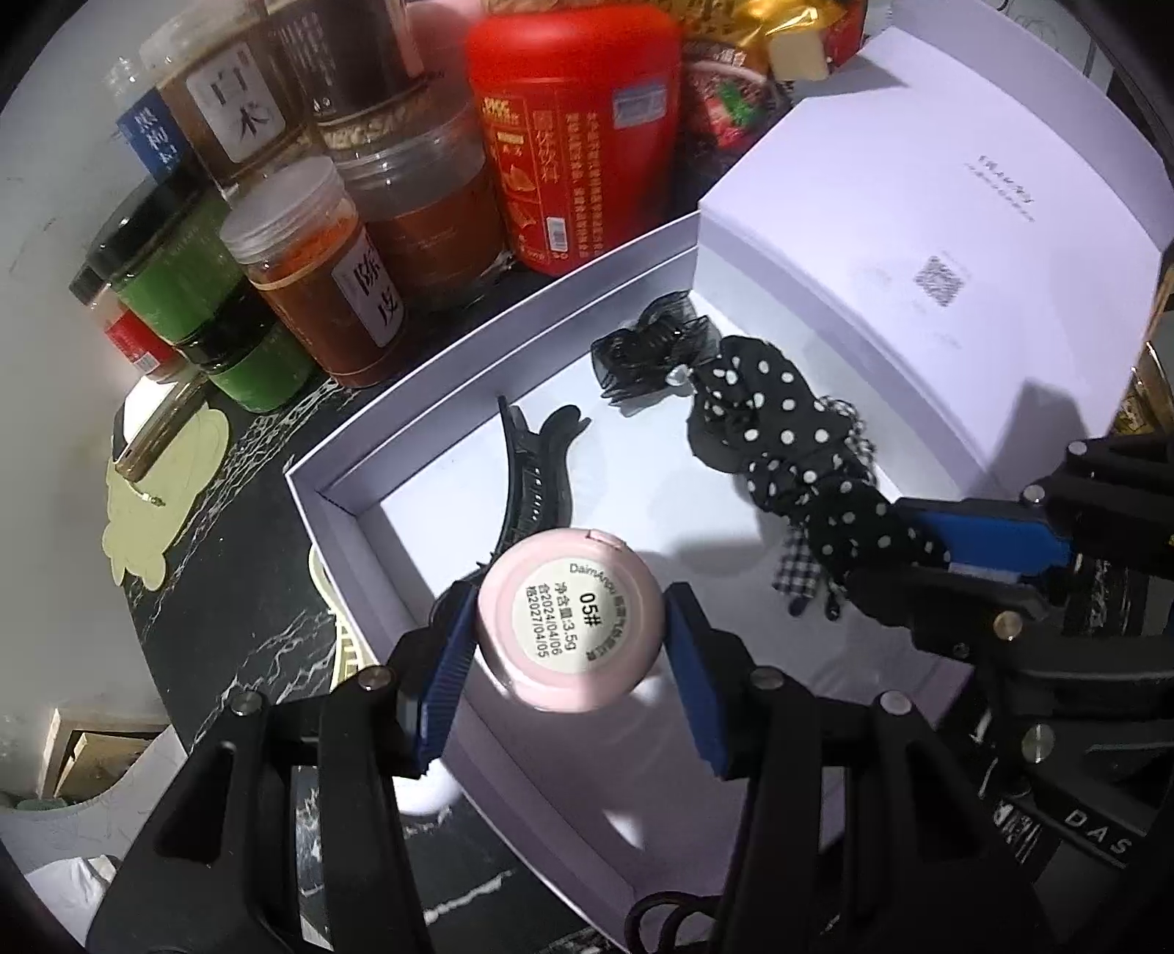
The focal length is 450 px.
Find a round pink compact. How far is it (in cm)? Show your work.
Pixel: (569, 607)
Endpoints: (478, 620), (662, 620)
Span in pixels = 662 - 478 = 184 px
Real span ≈ 4.5 cm
Distance = focal length × real span / span in pixels = 450 × 4.5 / 184 = 11.0 cm
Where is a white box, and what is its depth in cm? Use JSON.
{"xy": [609, 803], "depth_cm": 15.1}
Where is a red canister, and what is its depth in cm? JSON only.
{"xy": [577, 91], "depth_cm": 12.7}
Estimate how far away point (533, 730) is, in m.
0.16
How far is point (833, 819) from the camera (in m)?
0.13
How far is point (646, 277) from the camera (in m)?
0.20
